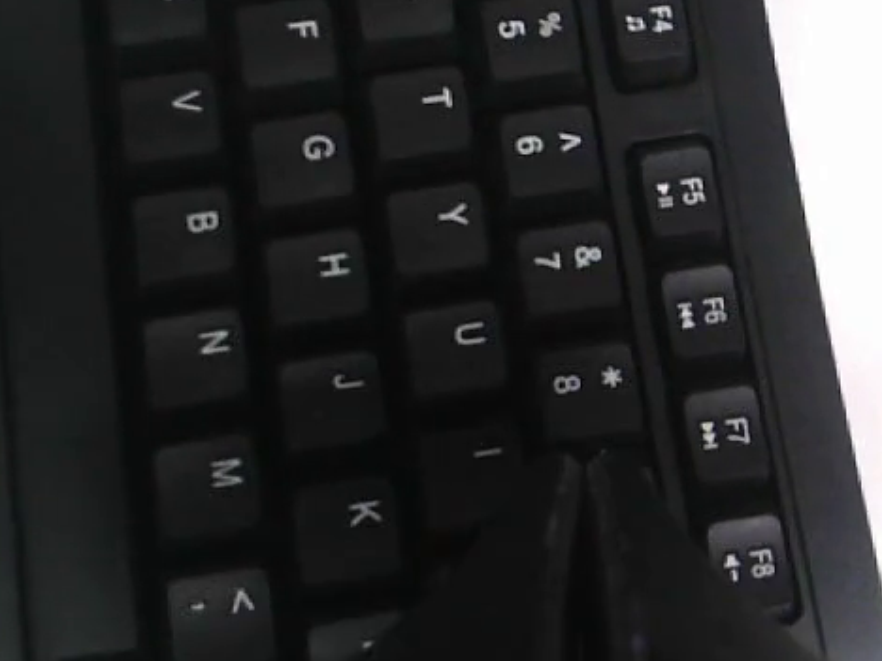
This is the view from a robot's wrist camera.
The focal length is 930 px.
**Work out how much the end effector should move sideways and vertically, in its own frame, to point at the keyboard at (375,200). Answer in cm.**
3.0 cm left, then 4.0 cm up

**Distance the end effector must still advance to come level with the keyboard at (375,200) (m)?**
about 0.037 m

